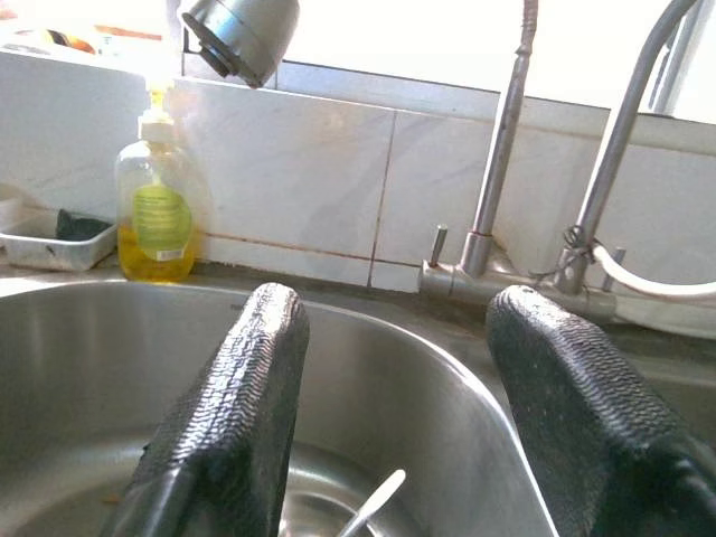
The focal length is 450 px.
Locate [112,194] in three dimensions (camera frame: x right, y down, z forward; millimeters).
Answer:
(-258, -70, 471)

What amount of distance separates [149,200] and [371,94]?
24.8 cm

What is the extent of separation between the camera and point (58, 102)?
0.45m

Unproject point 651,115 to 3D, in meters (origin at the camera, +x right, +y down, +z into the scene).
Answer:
(0.305, -0.152, 0.471)

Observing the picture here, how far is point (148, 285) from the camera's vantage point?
430mm

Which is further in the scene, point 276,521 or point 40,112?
point 40,112

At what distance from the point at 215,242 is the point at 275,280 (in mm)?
79

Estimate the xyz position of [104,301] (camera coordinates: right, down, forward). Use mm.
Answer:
(-236, 37, 418)

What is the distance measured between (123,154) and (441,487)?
15.58 inches

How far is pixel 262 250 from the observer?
1.589ft

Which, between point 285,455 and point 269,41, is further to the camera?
point 269,41

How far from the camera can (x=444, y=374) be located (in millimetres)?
372

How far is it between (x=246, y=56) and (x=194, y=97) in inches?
9.85

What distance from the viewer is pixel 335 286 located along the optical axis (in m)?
0.48

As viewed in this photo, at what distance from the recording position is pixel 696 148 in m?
0.47

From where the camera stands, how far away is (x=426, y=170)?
1.471ft

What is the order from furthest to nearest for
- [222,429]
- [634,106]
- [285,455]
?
[634,106] → [285,455] → [222,429]

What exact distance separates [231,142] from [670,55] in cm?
45.8

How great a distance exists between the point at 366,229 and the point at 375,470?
23.5 centimetres

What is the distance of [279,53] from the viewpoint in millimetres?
229

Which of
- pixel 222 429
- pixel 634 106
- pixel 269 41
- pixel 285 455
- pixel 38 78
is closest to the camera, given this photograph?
pixel 222 429

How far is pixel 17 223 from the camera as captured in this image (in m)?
0.44
